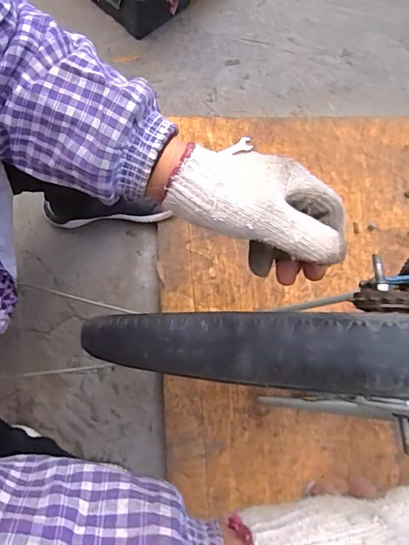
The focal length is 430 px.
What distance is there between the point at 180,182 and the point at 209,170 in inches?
0.94

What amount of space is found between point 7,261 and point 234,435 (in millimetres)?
505

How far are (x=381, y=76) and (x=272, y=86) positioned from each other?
278mm

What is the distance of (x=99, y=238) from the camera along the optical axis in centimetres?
86.5

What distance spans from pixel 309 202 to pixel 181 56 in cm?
81.1

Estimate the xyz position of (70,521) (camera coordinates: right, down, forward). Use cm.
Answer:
(-7.7, 12.9, 27.0)

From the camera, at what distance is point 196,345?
0.826ft

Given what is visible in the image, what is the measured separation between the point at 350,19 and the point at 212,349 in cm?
115.6

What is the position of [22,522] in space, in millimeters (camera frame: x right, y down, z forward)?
(-101, 127, 260)

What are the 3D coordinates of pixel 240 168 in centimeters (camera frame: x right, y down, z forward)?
(2.6, -8.3, 32.9)

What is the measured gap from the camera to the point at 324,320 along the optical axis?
0.731 feet

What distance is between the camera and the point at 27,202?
2.751ft

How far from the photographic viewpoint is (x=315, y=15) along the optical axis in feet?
3.452

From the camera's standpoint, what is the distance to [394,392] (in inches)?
8.37

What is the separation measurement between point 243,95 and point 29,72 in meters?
0.777

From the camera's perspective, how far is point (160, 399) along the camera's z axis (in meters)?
0.830

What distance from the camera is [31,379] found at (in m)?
0.796

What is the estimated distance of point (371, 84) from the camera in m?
1.037

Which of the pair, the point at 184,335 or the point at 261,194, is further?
the point at 261,194
